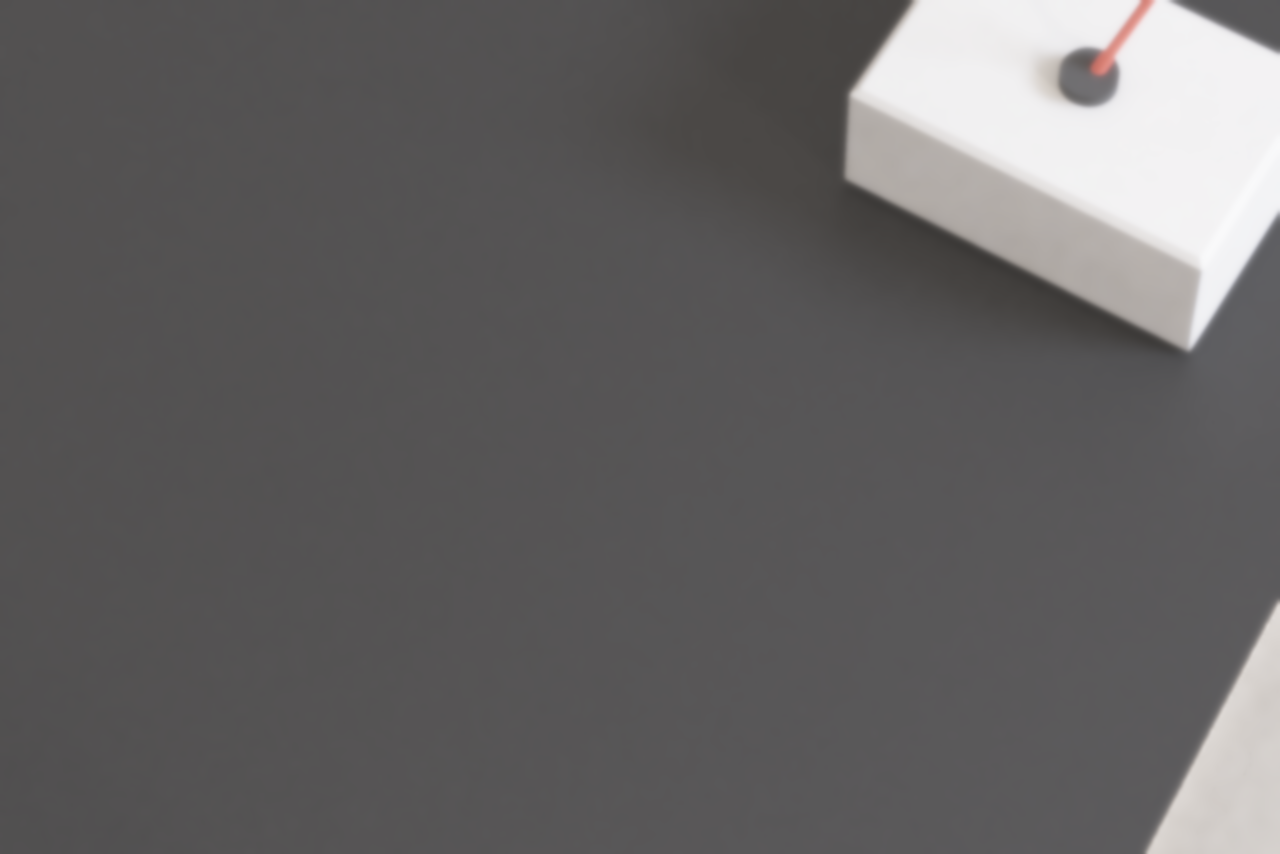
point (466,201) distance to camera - 133 centimetres
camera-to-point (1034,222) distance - 129 centimetres
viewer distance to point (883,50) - 130 centimetres
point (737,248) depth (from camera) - 132 centimetres
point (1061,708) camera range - 125 centimetres
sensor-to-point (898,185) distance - 132 centimetres
